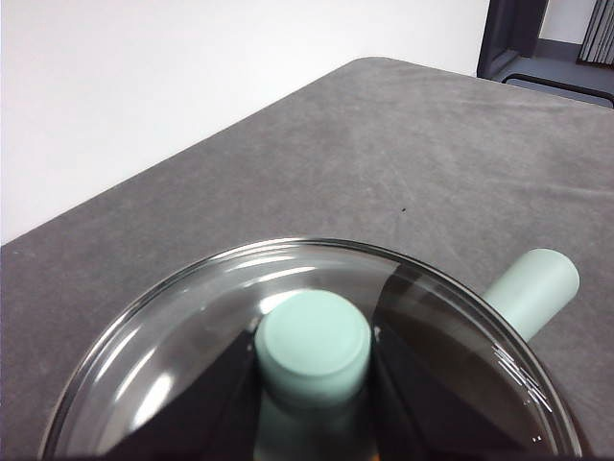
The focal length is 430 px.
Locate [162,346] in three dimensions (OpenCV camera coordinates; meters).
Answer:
(-0.058, 0.044, 0.166)

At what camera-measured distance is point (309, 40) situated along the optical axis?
674 millimetres

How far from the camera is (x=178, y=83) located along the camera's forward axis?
0.52 m

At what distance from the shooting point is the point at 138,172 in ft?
1.72

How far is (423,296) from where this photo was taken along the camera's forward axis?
7.22 inches

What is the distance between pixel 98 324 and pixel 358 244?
0.26 metres

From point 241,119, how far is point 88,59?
0.735 feet

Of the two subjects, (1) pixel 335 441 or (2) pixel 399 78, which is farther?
(2) pixel 399 78

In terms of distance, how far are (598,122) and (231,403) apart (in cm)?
65.8

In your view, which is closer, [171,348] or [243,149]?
[171,348]

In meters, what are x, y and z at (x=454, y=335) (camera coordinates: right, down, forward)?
(0.055, 0.041, 0.172)

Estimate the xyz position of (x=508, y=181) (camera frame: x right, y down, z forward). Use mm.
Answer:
(216, -56, 486)

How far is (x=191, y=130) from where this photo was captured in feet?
1.84

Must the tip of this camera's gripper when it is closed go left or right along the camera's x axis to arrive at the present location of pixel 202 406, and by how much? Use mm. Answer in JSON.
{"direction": "left", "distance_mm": 20}

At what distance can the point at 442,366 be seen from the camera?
0.17 meters

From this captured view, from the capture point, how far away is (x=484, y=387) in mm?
157

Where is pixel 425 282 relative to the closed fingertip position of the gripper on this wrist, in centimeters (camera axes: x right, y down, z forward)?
(4.7, -0.5, 5.2)

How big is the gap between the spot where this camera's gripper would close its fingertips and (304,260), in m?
0.06

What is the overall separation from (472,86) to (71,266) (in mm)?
601

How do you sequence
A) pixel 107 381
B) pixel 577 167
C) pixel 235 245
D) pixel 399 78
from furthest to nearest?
1. pixel 399 78
2. pixel 577 167
3. pixel 235 245
4. pixel 107 381

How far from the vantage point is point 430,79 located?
70.7cm

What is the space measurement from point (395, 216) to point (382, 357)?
14.13 inches

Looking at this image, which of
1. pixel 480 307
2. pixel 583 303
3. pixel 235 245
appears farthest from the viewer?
pixel 235 245

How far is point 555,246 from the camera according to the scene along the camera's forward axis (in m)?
0.41

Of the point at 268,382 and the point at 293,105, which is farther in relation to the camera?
the point at 293,105

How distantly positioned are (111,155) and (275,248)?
0.37 meters

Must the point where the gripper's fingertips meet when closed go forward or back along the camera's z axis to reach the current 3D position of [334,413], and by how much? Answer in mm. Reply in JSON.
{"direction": "back", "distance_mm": 26}
